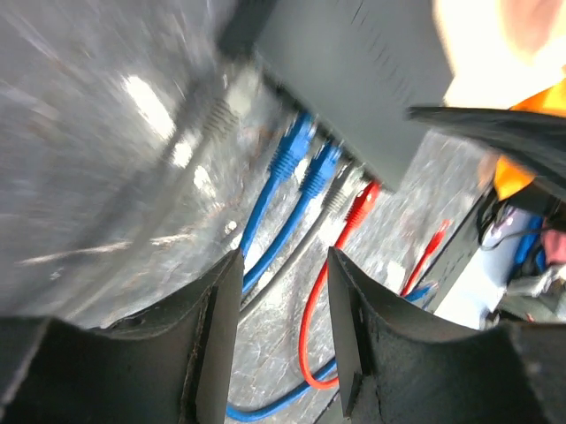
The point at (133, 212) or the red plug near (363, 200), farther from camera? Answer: the red plug near (363, 200)
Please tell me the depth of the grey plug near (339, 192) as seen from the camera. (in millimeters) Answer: 214 millimeters
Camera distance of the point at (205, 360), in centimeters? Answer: 8.3 centimeters
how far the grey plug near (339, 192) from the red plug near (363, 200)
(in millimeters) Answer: 32 millimeters
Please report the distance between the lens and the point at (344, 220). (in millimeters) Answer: 245 millimeters
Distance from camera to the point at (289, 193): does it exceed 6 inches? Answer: yes
